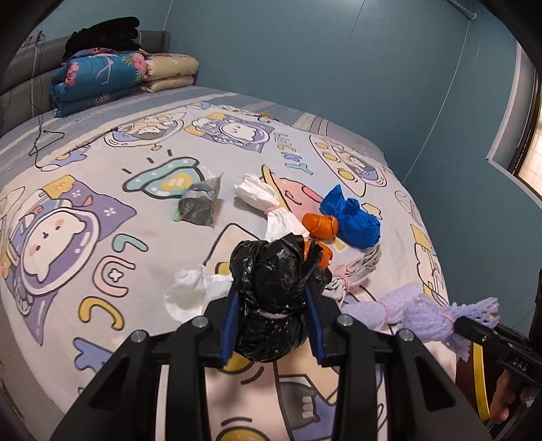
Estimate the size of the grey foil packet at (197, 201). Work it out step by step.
Physical span ≈ 6.3 cm
Edge pixels: (193, 224), (201, 180)
Apparent span = √((201 - 193)² + (224 - 180)²) = 45 px
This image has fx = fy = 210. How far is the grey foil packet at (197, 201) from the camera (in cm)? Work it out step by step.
Distance = focal length × physical span / apparent span = 210 × 6.3 / 45 = 29.4 cm
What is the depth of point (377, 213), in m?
0.420
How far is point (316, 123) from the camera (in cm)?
119.6
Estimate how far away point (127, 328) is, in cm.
14.5
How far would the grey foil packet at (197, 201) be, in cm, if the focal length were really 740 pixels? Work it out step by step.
Distance = focal length × physical span / apparent span = 740 × 6.3 / 45 = 103.6 cm
